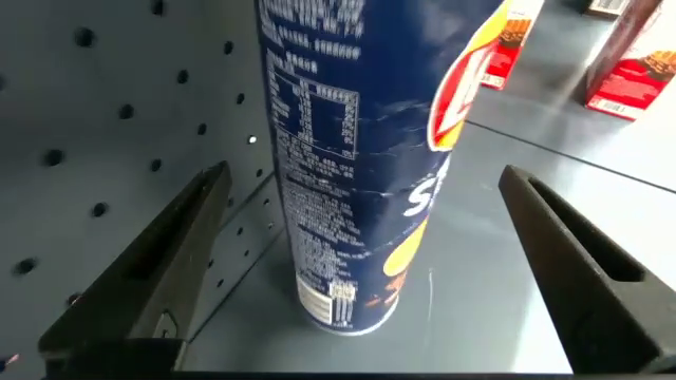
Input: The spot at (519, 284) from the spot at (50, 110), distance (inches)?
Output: 9.2 inches
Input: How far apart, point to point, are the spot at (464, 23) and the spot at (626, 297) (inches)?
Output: 2.7 inches
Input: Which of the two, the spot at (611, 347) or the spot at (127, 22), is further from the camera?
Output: the spot at (127, 22)
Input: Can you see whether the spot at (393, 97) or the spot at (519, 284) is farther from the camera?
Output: the spot at (519, 284)
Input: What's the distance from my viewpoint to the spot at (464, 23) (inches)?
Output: 2.8 inches
